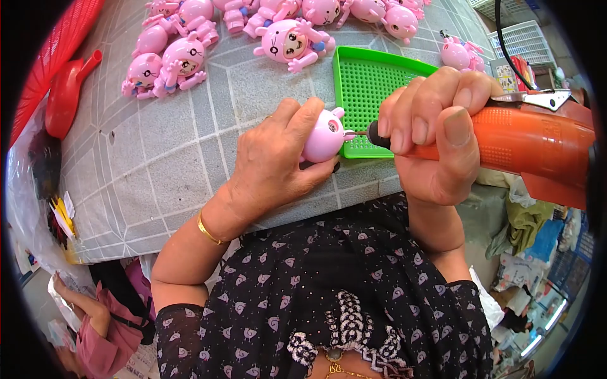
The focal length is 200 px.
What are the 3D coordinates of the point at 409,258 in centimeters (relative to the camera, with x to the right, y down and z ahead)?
(11.6, 7.5, 18.4)

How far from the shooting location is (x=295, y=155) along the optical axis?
17.3cm

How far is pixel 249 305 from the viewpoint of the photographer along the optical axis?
15.3 centimetres

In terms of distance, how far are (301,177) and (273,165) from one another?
0.123ft

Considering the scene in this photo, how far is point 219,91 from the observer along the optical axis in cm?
21.5

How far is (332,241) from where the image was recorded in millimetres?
235

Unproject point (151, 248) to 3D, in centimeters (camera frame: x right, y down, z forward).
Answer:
(-26.3, 9.9, 24.5)

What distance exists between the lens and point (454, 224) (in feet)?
0.639

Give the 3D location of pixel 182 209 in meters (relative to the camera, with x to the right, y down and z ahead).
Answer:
(-0.181, 0.028, 0.245)

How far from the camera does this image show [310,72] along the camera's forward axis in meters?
0.224

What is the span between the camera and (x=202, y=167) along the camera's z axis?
0.776ft

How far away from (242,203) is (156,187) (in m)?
0.171

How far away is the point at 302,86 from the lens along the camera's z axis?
0.228 metres

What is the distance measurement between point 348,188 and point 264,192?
0.414ft

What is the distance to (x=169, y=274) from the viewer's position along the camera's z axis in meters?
0.198

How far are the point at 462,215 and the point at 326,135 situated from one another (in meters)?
0.564
